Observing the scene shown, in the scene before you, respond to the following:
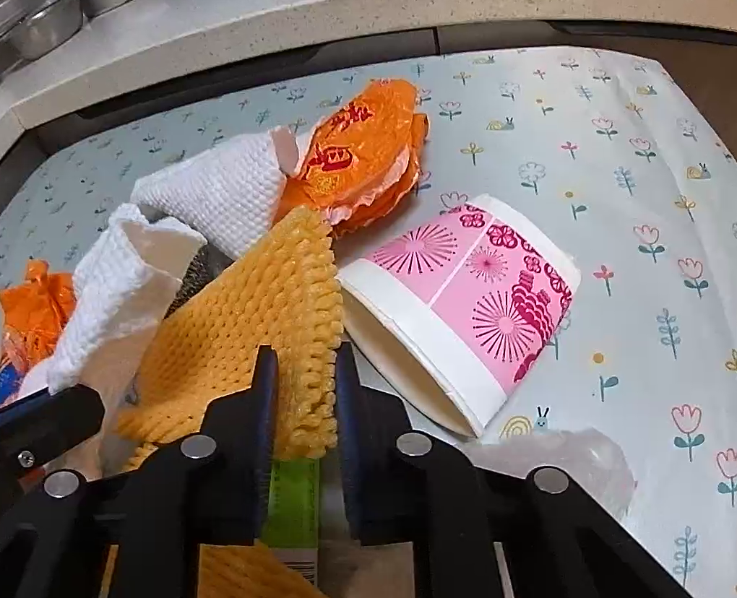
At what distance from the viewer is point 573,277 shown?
0.175 metres

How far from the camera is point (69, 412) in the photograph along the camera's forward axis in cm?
11.4

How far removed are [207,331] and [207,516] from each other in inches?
3.32

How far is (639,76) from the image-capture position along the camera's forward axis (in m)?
0.278

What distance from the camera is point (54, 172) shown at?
0.389 meters

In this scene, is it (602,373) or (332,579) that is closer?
(332,579)

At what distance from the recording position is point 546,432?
0.523 ft

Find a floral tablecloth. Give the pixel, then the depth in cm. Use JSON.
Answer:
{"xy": [665, 271], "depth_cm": 18.5}

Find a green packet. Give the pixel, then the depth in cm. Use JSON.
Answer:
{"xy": [296, 495], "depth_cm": 14.2}

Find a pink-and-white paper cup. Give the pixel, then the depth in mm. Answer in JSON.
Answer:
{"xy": [455, 314], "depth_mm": 155}

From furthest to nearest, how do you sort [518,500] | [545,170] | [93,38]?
[93,38], [545,170], [518,500]

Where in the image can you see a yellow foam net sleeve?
(246, 343)

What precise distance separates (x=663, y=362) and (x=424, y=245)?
118mm

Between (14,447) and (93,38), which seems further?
(93,38)

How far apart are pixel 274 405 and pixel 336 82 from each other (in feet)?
1.042

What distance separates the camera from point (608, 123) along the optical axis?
25.2 cm

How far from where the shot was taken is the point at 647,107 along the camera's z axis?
255mm

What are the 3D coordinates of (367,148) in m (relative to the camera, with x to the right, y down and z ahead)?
(0.001, -0.078, 0.226)

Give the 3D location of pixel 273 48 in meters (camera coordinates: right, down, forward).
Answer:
(-0.079, -0.220, 0.343)

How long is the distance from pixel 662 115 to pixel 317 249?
0.278 metres

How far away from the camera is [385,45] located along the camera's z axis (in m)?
0.348
